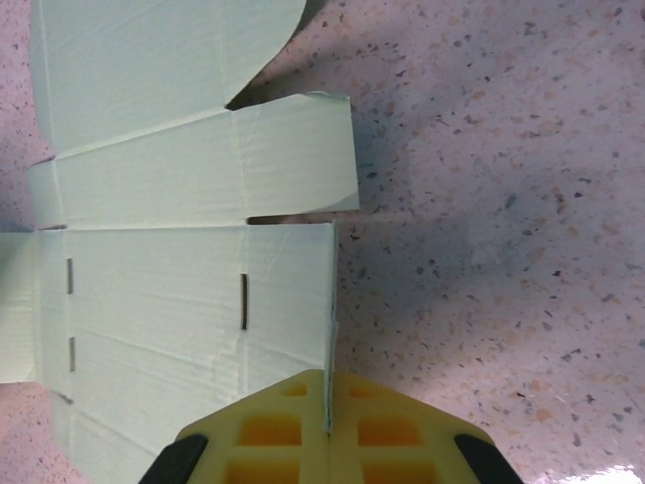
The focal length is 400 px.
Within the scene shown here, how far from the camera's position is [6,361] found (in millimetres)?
257

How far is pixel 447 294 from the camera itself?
0.126m

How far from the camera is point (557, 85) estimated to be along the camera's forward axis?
10.7 centimetres

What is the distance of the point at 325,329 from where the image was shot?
0.447 feet

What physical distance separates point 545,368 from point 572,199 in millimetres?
49

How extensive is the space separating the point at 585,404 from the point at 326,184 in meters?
0.101

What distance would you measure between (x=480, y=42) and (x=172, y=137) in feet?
0.412

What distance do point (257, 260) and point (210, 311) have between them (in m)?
0.035

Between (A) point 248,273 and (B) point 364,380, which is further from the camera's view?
(A) point 248,273

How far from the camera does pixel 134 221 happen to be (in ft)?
0.625

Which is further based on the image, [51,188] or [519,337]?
[51,188]

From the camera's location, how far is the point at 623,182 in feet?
0.333

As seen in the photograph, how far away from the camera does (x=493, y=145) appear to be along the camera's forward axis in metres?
0.116

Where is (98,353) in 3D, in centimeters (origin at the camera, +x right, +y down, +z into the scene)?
(-12.5, 6.0, 21.7)

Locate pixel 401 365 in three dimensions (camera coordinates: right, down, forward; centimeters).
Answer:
(2.7, 4.1, 13.5)

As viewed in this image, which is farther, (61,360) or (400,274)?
(61,360)

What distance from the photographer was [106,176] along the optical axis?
7.90 inches

